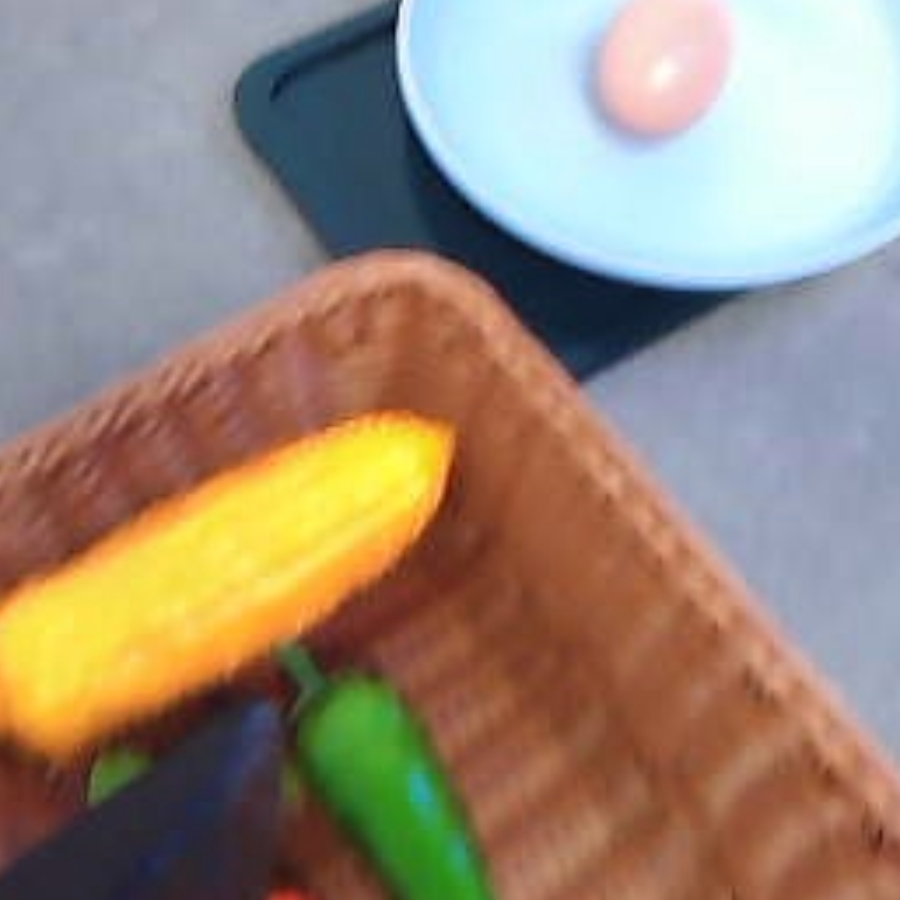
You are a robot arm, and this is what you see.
The real width of the egg @ (x=667, y=47) is roughly 2.3 in.
The black tray @ (x=316, y=99) sits 22.2 in from the camera.
